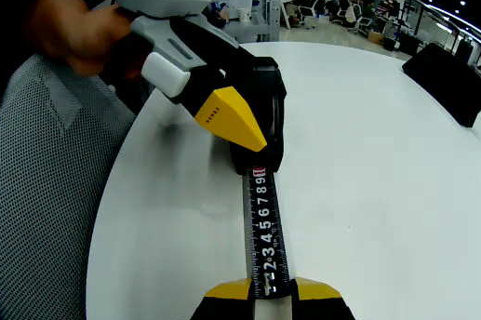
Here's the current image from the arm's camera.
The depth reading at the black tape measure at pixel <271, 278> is 11.4 centimeters.
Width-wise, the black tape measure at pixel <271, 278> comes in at 2.3 centimeters.
